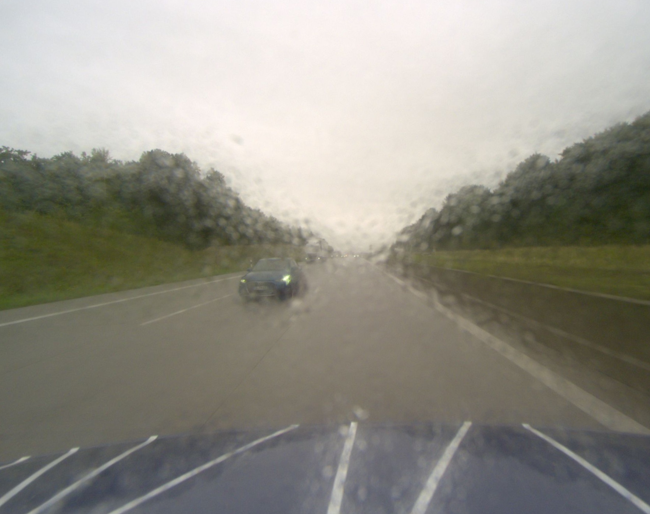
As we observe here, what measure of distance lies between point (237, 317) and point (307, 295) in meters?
4.51

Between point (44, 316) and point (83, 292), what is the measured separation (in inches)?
238

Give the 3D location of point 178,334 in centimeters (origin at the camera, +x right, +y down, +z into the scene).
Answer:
(-316, 170, 771)

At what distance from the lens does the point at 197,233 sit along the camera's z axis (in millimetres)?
70138

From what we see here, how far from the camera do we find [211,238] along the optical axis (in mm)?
70349

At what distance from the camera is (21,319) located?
35.9ft

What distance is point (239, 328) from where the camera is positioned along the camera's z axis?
26.2ft

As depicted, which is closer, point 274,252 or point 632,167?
point 632,167

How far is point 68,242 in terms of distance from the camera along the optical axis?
25.8m

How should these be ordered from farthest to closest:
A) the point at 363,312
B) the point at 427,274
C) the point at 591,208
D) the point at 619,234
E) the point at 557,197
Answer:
the point at 557,197 → the point at 591,208 → the point at 619,234 → the point at 427,274 → the point at 363,312

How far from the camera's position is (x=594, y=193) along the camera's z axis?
55195mm

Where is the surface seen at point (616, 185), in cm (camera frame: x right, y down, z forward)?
(4754, -1159, 5006)

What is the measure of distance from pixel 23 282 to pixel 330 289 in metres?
15.4

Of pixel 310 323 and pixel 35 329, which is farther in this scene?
pixel 35 329

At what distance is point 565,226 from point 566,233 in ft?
4.35

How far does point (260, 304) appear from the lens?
38.0 ft

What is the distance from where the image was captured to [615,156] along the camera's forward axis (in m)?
49.2

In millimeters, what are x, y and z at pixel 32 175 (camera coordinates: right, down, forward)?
(-48827, -13701, 61382)

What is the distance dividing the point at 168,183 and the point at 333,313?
224 ft

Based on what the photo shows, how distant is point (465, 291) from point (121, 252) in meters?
28.7

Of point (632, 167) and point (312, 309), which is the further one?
point (632, 167)

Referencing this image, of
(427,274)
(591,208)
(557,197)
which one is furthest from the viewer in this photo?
(557,197)

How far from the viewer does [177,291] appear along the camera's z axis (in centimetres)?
1746
